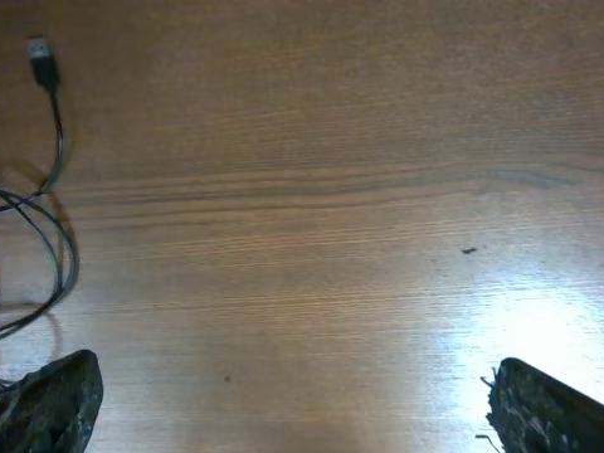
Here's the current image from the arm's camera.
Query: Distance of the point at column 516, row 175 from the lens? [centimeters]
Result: 27.8 centimeters
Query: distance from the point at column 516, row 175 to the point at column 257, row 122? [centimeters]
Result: 18.2 centimeters
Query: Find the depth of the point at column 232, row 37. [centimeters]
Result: 27.4 centimeters
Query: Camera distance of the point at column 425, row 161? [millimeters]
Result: 282 millimeters
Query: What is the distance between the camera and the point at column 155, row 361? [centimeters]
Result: 34.1 centimeters
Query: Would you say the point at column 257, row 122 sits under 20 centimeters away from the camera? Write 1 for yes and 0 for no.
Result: 0
